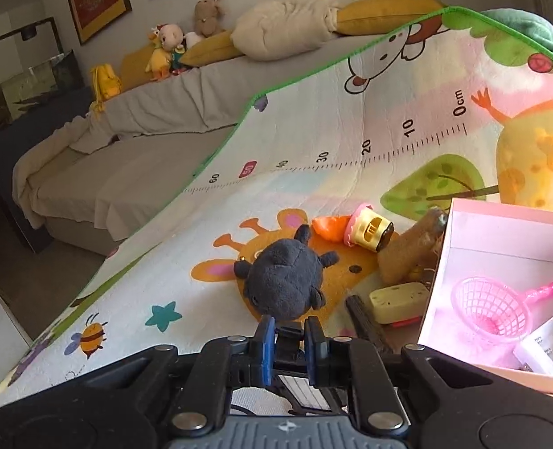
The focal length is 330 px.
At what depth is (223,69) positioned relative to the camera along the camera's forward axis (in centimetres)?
126.4

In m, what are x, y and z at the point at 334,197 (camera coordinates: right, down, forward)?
(0.091, -0.042, 0.516)

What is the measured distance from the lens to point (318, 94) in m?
0.72

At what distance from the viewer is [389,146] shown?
1.763 feet

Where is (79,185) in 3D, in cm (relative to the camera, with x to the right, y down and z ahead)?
(-89.7, -18.9, 131.8)

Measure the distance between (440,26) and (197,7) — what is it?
1.24 m

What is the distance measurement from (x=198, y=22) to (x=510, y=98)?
1.43 metres

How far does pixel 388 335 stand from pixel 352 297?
5.0 centimetres

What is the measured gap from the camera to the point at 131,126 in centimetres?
173.5

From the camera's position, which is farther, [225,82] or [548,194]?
[225,82]

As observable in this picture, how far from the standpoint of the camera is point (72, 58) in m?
2.00

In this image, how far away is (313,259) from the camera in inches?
12.32

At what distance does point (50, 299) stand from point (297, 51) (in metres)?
1.60

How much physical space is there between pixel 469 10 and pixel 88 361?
0.79 m

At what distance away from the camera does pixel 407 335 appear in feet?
0.88

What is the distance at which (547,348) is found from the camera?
196 millimetres

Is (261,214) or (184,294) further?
(261,214)

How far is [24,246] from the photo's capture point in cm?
191.9

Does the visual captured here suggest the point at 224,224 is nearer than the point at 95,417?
No

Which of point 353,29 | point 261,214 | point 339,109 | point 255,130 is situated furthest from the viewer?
point 353,29

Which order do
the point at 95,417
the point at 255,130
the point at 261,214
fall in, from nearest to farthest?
the point at 95,417 → the point at 261,214 → the point at 255,130

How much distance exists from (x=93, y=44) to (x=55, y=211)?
1270 millimetres

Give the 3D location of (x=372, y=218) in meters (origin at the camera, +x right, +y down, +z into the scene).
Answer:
(0.108, -0.007, 0.363)
